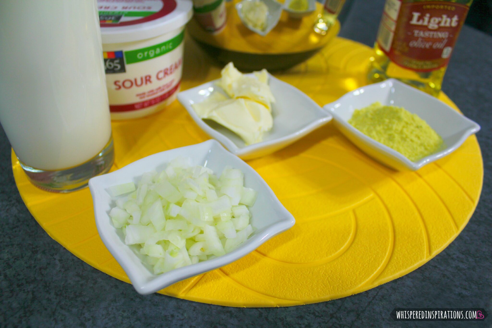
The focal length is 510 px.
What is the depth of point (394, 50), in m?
0.505
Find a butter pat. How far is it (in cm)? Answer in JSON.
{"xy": [240, 104], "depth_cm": 42.9}
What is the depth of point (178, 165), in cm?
37.4
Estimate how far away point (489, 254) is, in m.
0.373
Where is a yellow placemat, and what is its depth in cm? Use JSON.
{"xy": [311, 186], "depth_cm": 41.4}
